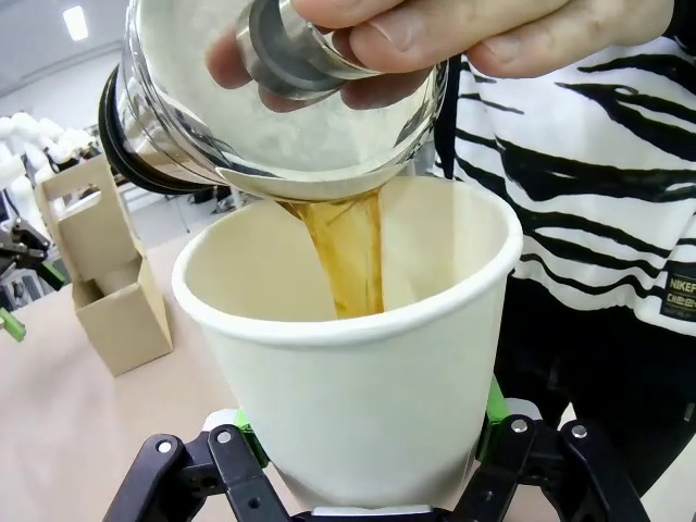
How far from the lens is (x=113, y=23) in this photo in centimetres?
358.7

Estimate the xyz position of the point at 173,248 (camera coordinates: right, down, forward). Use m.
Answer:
(-0.341, -0.042, 0.726)

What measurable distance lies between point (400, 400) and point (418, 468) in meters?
0.030

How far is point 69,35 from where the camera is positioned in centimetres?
327.3

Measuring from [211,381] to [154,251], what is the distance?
0.476 meters

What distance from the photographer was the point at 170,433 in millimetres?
298

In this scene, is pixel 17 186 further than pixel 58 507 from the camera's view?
Yes

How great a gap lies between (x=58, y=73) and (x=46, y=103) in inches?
19.63

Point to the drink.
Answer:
[348, 256]

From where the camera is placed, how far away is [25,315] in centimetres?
58.0

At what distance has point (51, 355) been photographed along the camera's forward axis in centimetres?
44.2

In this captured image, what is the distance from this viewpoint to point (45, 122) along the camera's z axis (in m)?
1.850

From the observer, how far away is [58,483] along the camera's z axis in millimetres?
246

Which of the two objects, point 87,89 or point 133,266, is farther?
point 87,89

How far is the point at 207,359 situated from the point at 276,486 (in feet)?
0.610

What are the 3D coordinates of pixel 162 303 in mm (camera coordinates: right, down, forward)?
(-239, 44, 473)

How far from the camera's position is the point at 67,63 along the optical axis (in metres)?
4.314

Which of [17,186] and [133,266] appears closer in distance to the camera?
[133,266]
